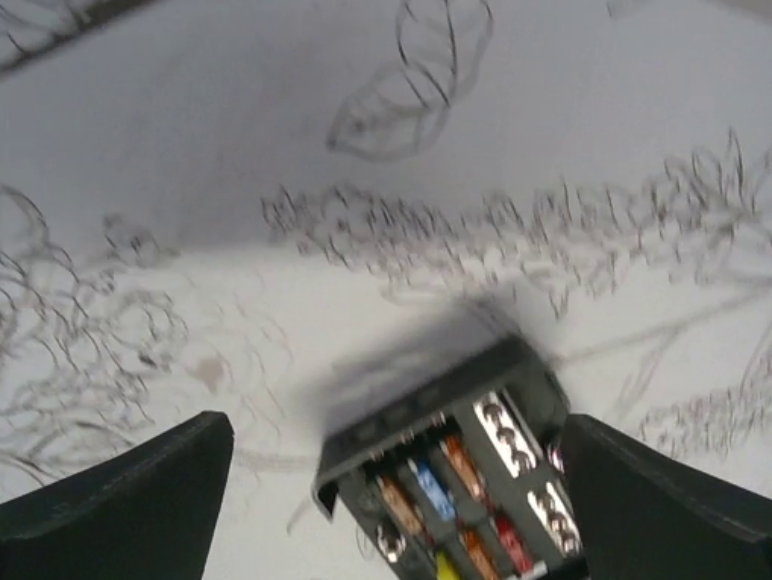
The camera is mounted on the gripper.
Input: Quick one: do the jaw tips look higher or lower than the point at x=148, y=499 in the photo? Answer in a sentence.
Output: The jaw tips are higher in the photo.
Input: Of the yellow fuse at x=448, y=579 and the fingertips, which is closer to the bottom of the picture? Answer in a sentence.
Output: The yellow fuse at x=448, y=579 is closer to the bottom edge than the fingertips.
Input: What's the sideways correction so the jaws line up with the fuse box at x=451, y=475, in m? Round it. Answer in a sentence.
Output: For the fingers to line up with the fuse box at x=451, y=475, the hand should shift 0.02 metres to the right.
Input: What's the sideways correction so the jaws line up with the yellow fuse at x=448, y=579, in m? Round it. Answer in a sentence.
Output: For the fingers to line up with the yellow fuse at x=448, y=579, the hand should shift 0.02 metres to the right.
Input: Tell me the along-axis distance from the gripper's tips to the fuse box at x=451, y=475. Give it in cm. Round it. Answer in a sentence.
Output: Counting only the direction the gripper points, the fuse box at x=451, y=475 is ahead of the jaw tips by 1 centimetre.
